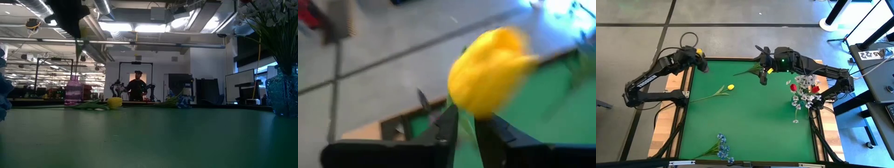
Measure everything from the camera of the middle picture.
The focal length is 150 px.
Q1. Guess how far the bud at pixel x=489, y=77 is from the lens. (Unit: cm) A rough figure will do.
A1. 8

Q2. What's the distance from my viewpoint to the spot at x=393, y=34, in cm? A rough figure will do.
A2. 203

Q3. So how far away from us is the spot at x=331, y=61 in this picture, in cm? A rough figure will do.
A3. 187

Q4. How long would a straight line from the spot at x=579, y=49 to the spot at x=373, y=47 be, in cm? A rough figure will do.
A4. 204

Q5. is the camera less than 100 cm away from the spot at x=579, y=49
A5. yes

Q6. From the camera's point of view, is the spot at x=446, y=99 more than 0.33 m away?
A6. yes

